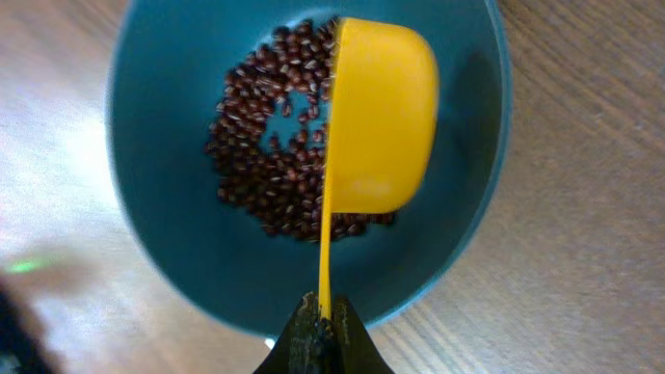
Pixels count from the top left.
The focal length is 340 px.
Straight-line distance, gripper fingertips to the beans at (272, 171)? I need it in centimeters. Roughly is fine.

11

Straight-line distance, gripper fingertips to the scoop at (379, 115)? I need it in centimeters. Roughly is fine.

7

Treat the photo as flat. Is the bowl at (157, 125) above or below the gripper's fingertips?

above

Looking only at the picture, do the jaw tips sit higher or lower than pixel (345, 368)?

higher

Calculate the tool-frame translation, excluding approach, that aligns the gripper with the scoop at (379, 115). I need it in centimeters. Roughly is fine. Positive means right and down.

2, -4

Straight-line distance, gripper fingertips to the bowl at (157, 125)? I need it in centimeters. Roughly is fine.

14

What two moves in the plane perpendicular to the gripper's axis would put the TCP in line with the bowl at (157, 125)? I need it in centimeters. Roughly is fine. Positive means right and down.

-9, -3

